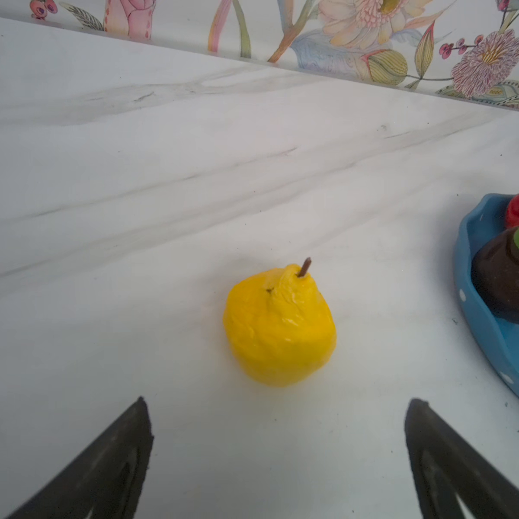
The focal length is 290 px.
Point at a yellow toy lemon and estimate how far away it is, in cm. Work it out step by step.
Pixel: (279, 327)
Edge pixels: (231, 344), (329, 310)
Apparent size = √((329 − 231)² + (344 − 310)²) = 104 px
True size ≈ 4.7 cm
Distance from the camera = focal length × true size ÷ apparent size = 290 × 4.7 ÷ 104 = 13.1 cm
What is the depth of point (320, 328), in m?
0.13
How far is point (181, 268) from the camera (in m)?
0.17
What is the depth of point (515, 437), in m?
0.17
